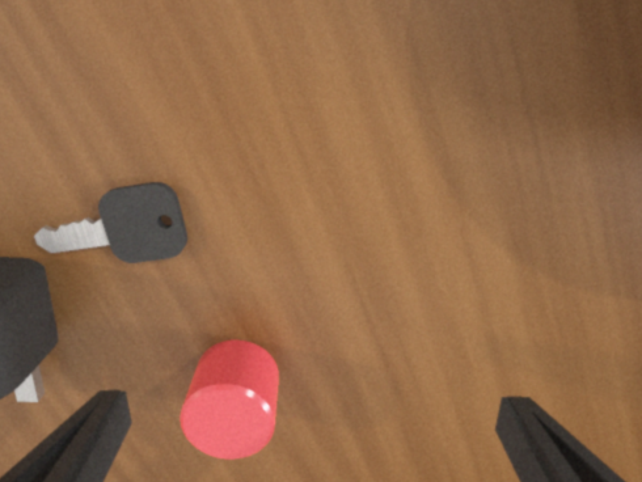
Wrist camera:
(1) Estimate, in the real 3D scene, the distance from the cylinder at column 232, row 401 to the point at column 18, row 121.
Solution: 9.1 centimeters
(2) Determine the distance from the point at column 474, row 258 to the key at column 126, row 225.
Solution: 9.6 centimeters
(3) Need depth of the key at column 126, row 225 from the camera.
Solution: 12.1 centimeters
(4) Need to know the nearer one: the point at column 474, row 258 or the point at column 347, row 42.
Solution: the point at column 347, row 42
